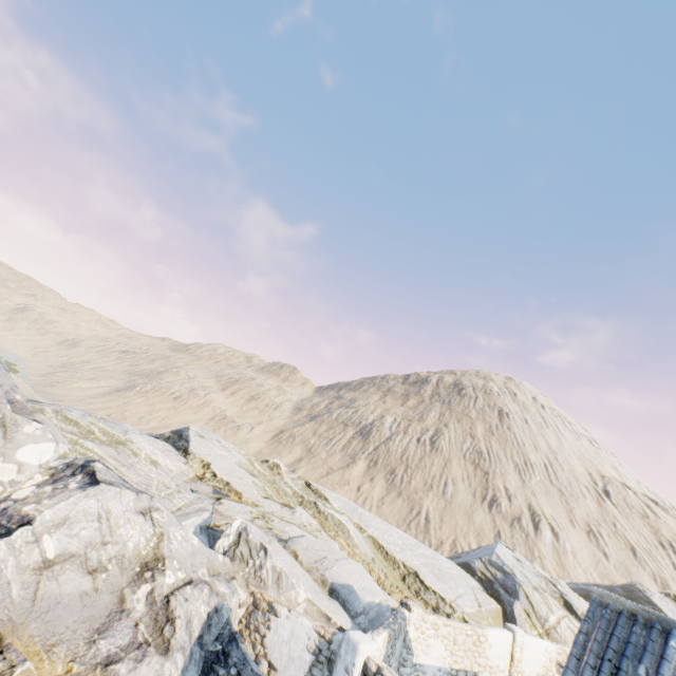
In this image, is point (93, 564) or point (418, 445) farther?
point (418, 445)

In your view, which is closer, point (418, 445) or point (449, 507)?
point (449, 507)

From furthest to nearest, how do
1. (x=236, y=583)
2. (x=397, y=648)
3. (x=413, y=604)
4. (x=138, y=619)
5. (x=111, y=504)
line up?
(x=413, y=604)
(x=397, y=648)
(x=236, y=583)
(x=111, y=504)
(x=138, y=619)

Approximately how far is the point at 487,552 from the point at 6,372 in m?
29.6

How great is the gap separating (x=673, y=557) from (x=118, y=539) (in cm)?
7116

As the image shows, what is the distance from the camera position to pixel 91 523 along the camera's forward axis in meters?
7.73

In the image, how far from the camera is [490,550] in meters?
25.4

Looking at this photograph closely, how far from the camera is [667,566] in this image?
46281mm

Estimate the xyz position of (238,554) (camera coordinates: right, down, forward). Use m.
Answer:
(-3.13, 6.77, 10.59)

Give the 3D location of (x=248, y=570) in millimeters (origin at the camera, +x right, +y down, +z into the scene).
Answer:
(-2742, 7154, 10383)

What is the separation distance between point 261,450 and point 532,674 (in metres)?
53.5

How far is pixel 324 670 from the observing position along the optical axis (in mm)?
8586

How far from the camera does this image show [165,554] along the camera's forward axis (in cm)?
847

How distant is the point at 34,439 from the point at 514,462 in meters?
70.0

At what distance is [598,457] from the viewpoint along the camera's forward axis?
2970 inches

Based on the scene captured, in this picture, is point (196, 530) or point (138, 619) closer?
point (138, 619)

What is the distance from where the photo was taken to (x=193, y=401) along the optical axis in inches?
3004

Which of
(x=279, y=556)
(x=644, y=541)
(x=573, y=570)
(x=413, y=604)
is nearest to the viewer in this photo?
(x=279, y=556)

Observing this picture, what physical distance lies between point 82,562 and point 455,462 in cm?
6229

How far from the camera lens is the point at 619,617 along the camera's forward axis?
16.4ft

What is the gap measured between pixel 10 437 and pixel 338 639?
928 centimetres

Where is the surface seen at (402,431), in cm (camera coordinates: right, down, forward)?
(1328, 1912, 6912)

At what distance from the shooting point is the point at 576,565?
43.3 meters
